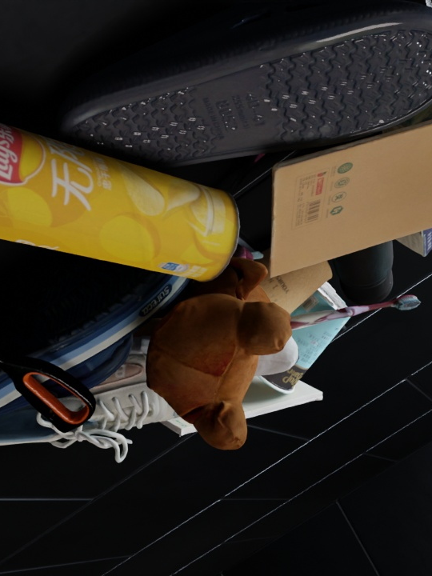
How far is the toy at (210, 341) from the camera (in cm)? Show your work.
Edges: (257, 260), (187, 422)
Real span across the line of sight ≈ 14.6 cm
Span in pixels = √((257 − 187)² + (422 − 260)²) = 176 px
Focal length ≈ 730 px
Distance from the camera = focal length × real span / span in pixels = 730 × 14.6 / 176 = 60.6 cm
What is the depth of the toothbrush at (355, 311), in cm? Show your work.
Edges: (290, 325), (419, 300)
Real span across the line of sight ≈ 14.6 cm
Span in pixels = √((419 − 290)² + (325 − 300)²) = 131 px
Distance from the camera = focal length × real span / span in pixels = 730 × 14.6 / 131 = 81.4 cm
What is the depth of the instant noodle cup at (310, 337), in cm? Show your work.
Edges: (337, 294), (265, 383)
Real span across the line of sight ≈ 13.7 cm
Span in pixels = √((337 − 265)² + (383 − 294)²) = 114 px
Distance from the camera = focal length × real span / span in pixels = 730 × 13.7 / 114 = 87.7 cm
